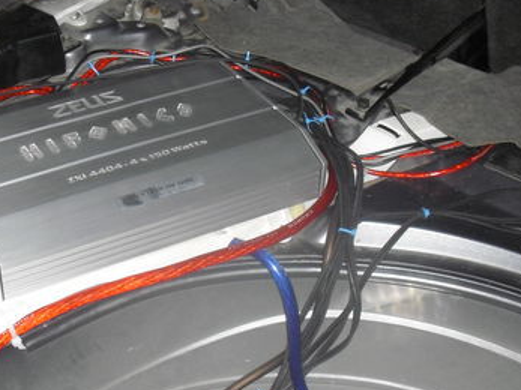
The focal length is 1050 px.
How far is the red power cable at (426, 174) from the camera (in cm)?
114.0
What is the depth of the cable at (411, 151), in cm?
116.1
